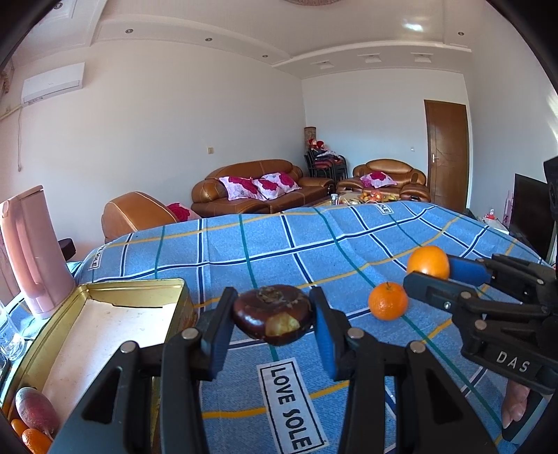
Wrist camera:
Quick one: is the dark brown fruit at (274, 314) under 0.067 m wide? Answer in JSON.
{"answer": true}

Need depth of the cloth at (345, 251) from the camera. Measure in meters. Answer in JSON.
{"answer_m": 0.350}

